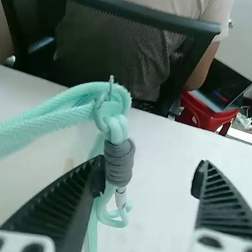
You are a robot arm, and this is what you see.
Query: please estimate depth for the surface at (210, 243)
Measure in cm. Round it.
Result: roughly 7 centimetres
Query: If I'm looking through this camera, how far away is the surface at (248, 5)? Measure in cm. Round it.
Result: roughly 198 centimetres
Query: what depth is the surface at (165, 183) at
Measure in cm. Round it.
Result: roughly 39 centimetres
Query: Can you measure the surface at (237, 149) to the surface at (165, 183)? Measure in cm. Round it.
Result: roughly 20 centimetres
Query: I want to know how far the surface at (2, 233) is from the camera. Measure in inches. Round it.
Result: roughly 3 inches
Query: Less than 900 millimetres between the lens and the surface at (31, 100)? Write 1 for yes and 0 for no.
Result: 1
